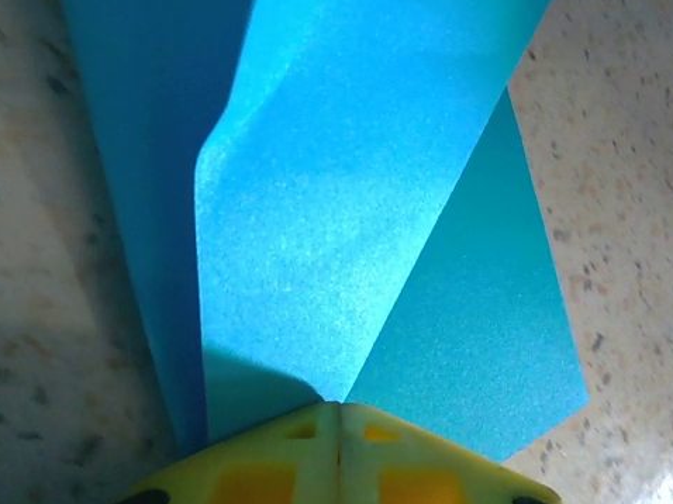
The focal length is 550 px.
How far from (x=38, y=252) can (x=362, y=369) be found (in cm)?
5.8

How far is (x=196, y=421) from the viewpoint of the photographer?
84mm

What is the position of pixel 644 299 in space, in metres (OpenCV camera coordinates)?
(0.083, 0.013, 0.147)

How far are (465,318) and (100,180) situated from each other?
7.6 cm

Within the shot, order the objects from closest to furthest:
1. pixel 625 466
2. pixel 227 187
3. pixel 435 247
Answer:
pixel 227 187, pixel 435 247, pixel 625 466

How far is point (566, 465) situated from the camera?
12.7cm

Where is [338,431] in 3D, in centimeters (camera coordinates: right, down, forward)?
(0.0, 2.6, 8.0)

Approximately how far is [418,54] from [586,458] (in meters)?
0.100

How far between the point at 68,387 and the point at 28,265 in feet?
0.059

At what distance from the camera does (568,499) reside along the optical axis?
126mm

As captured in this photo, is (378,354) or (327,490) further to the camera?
(378,354)

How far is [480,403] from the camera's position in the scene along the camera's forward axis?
0.116m

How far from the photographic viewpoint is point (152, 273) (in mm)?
84

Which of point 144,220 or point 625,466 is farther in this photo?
point 625,466

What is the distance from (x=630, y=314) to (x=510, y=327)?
0.044 meters

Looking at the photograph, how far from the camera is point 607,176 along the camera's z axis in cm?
14.4

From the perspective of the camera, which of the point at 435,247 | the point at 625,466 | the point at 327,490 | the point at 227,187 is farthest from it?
the point at 625,466

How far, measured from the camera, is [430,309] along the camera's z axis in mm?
112

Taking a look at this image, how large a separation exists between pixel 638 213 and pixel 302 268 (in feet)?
0.344

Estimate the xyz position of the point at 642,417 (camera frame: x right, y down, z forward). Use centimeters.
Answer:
(7.9, 4.3, 14.2)

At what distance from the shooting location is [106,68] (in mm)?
83

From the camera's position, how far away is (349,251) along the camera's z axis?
0.100 m

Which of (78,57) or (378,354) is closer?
(78,57)
